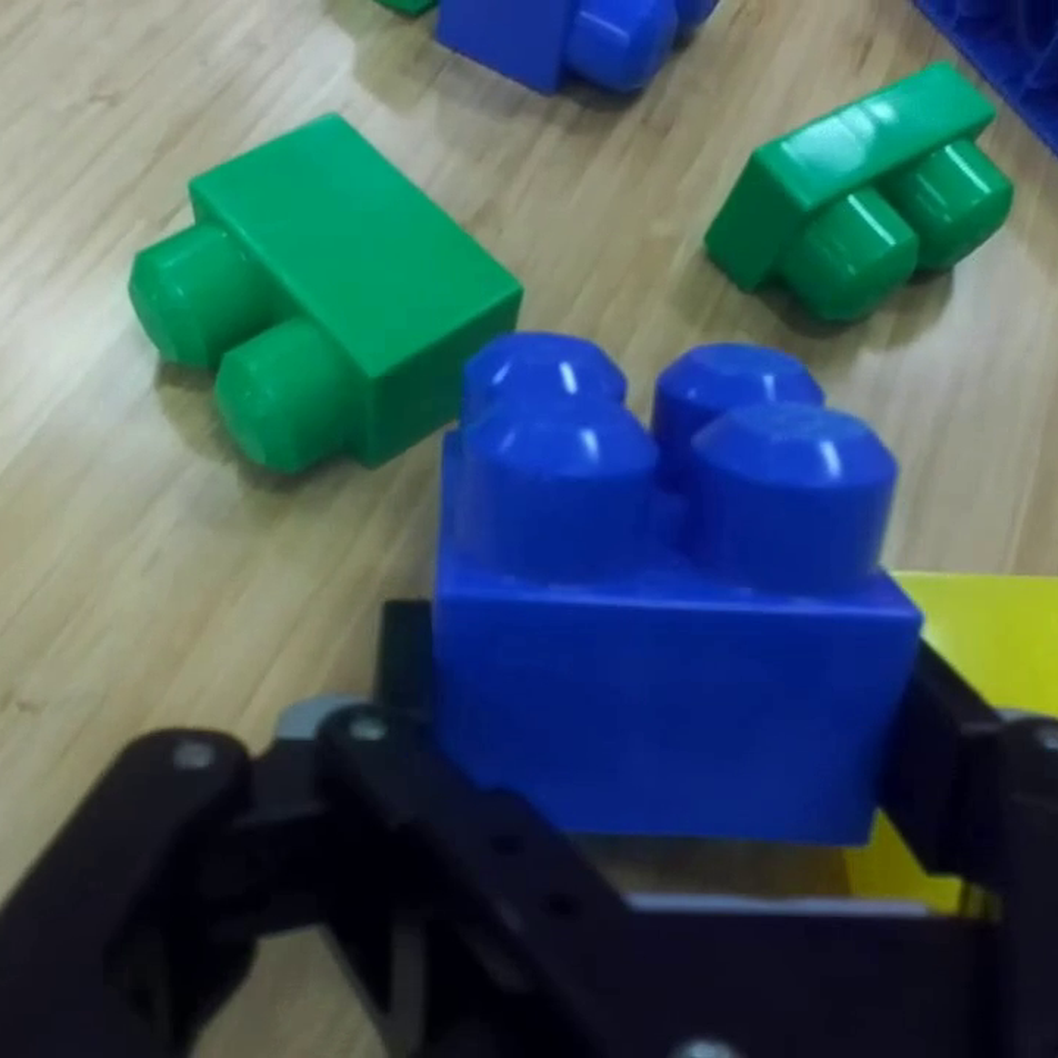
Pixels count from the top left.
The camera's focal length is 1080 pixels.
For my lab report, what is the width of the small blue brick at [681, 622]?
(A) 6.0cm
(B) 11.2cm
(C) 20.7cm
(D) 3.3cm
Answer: A
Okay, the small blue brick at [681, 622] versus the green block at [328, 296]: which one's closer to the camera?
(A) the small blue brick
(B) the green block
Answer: A
